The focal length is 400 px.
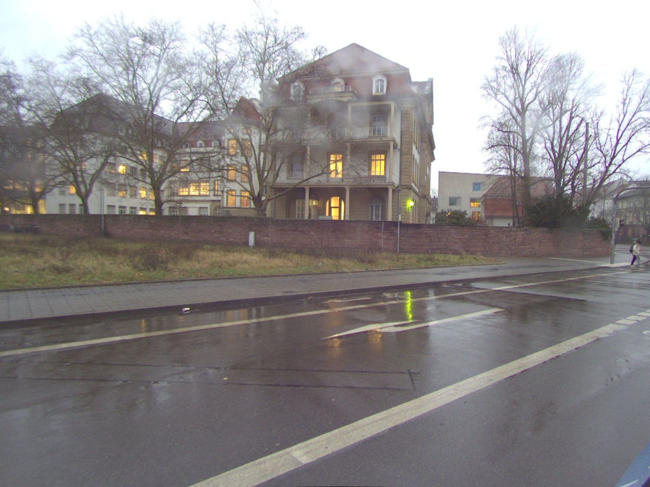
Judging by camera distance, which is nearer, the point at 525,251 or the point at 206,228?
the point at 525,251

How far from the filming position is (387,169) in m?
42.9

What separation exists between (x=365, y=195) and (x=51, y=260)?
34007mm

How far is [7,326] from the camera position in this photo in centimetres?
668

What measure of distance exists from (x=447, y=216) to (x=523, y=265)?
34.5ft

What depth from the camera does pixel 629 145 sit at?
103ft

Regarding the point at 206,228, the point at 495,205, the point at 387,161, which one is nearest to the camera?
the point at 206,228

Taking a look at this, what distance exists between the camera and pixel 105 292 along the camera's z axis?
9.22m

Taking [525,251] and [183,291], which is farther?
[525,251]

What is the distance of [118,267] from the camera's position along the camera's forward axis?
39.9 ft

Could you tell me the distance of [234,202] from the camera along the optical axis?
70054 mm

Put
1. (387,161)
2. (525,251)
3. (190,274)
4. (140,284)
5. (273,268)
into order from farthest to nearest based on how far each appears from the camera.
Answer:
(387,161), (525,251), (273,268), (190,274), (140,284)

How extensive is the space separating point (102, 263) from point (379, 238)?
21430 millimetres

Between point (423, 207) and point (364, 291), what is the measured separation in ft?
143

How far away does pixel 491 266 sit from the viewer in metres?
19.1

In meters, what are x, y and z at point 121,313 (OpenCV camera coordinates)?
(-3.79, 1.26, 7.70)

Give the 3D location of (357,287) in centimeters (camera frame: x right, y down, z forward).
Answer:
(92, 120, 1134)

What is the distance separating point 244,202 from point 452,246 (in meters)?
47.1

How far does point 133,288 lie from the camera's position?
386 inches

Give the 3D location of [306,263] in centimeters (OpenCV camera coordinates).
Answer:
(-70, 73, 1564)

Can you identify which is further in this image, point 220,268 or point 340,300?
point 220,268

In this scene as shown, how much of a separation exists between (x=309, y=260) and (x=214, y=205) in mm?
61896

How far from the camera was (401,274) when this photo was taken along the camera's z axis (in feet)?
48.5
